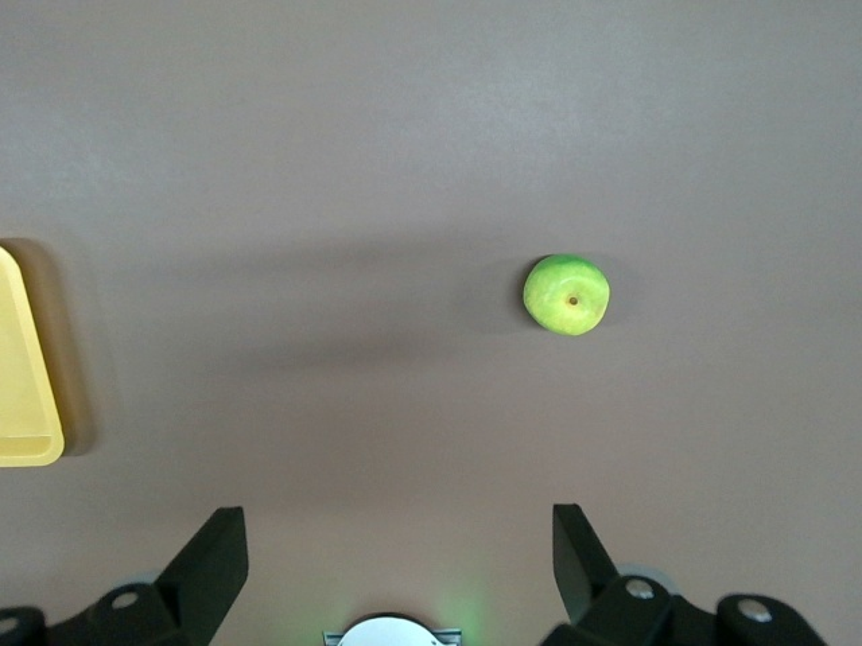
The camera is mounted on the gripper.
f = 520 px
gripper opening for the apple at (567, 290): 81 mm
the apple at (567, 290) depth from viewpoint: 496 mm
